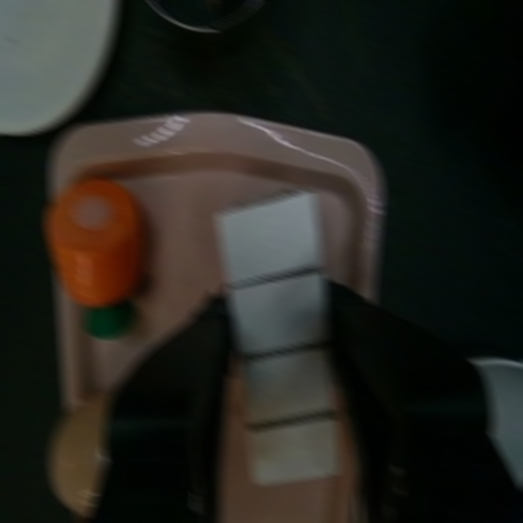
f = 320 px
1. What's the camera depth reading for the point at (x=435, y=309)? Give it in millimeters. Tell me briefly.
That's 156 millimeters.
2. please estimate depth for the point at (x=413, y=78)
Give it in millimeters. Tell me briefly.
It's about 140 millimeters away.
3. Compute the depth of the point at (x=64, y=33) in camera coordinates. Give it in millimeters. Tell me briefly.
Around 130 millimeters.
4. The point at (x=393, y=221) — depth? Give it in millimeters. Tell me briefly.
I'd estimate 149 millimeters.
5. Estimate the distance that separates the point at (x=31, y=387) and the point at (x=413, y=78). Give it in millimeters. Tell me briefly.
About 219 millimeters, straight-line.
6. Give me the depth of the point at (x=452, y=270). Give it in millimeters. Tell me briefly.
Close to 153 millimeters.
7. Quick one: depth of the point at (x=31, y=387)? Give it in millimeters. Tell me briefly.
It's 166 millimeters away.
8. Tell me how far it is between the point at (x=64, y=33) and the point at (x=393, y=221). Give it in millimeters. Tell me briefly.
154 millimeters or so.
